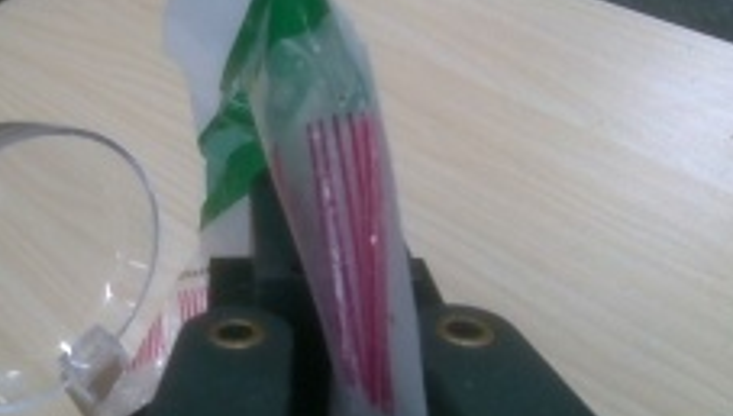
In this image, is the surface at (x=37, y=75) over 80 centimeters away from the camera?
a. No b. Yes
a.
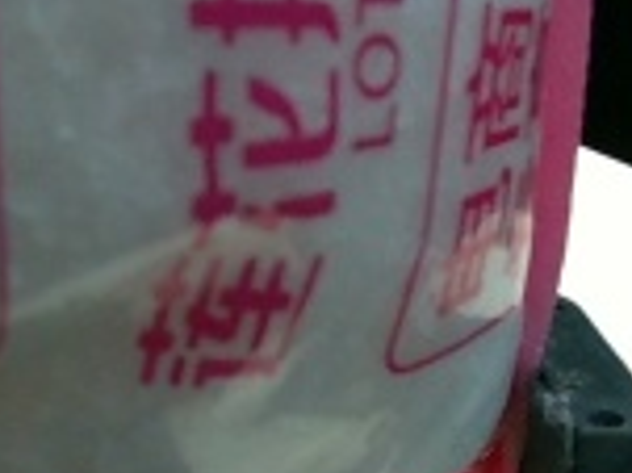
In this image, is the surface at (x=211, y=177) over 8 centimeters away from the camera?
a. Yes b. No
b.
